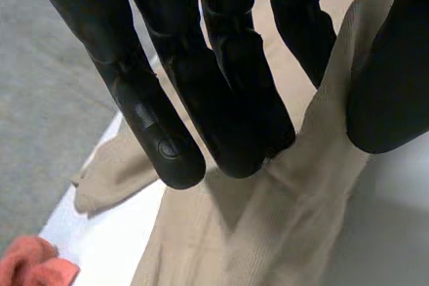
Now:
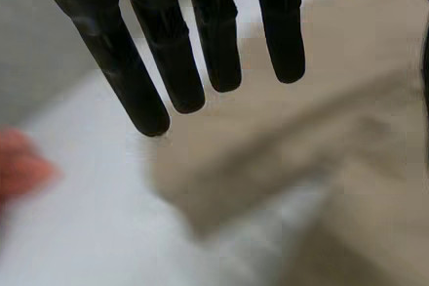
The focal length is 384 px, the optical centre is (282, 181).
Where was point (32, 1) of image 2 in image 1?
[8, 103]
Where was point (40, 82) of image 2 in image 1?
[42, 179]
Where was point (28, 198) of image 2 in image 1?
out of view
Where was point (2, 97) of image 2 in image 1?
[10, 207]
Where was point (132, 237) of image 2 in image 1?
out of view
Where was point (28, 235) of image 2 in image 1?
out of view
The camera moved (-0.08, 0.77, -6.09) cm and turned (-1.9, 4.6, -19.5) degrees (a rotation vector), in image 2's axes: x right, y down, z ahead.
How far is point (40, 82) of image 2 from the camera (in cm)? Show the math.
In image 1: (42, 179)
Lens distortion: small
Without the rotation = (42, 179) rotated by (1.9, -4.6, 19.5) degrees = (14, 76)
Disparity in x = 14 - 40 = -26 px
Pixels from centre = 14 - 282 = -268 px
Depth = (focal length * move right - pixels from centre * move ahead) / disparity = (384 * (-0.08) - (-268) * (-6.09)) / (-26) = (-30.72 - 1632.12) / (-26) = -1662.84 / (-26) = 64.0 cm
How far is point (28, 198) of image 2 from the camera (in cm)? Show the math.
In image 1: out of view, so can't triangulate
Estimated depth: about 44.3 cm
